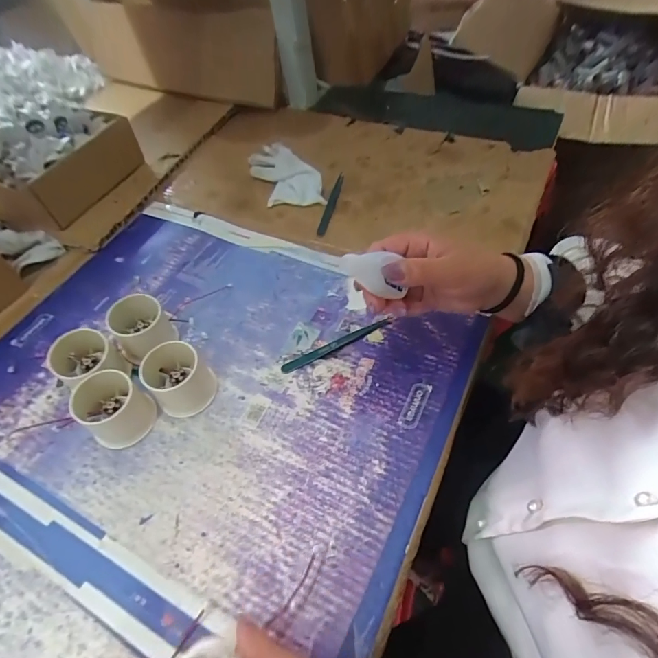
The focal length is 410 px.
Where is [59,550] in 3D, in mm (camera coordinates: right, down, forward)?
(-212, 175, 326)

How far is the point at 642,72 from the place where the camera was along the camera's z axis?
1.38 meters

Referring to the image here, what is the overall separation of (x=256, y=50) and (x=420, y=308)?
514mm

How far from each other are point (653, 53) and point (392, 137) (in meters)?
1.39

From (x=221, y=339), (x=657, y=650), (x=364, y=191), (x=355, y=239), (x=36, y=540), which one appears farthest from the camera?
(x=364, y=191)

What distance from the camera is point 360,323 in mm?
433

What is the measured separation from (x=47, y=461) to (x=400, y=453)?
0.31 metres

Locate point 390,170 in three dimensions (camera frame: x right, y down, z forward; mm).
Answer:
(87, -223, 583)

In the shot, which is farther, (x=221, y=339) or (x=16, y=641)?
(x=221, y=339)

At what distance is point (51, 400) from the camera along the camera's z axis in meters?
0.40

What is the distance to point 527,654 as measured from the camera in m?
0.27

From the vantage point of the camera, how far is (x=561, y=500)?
0.794 feet

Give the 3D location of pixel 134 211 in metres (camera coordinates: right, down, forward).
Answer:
(-0.267, -0.161, 0.567)

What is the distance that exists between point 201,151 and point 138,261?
24.5 cm

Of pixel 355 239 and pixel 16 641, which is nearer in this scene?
pixel 16 641

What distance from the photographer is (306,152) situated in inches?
27.08

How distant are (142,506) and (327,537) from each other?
156mm

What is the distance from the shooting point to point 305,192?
54.5cm

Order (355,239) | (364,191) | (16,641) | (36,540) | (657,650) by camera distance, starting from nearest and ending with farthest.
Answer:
(657,650), (16,641), (36,540), (355,239), (364,191)

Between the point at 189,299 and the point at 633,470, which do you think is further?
the point at 189,299

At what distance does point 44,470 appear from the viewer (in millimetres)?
362

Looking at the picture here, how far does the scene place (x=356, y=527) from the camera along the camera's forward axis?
0.32m

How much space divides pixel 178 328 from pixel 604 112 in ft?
3.85
